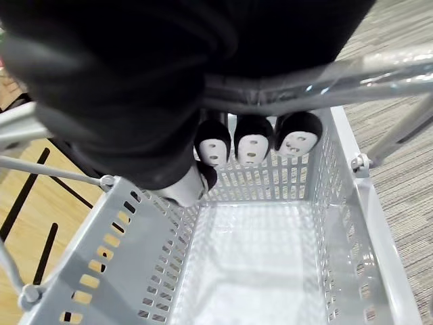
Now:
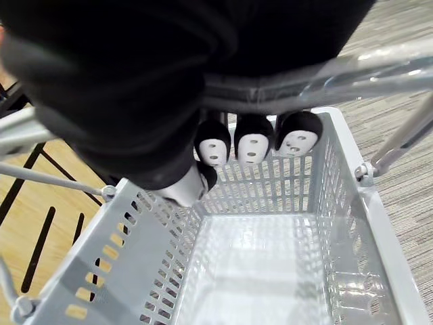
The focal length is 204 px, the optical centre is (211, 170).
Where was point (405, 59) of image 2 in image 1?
on the gripper
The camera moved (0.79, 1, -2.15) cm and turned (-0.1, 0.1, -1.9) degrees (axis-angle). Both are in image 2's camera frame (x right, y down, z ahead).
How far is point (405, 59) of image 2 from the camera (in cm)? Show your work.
Same point in image 1: it moves with the camera, so can't triangulate
Depth by eye ≈ 5.4 cm
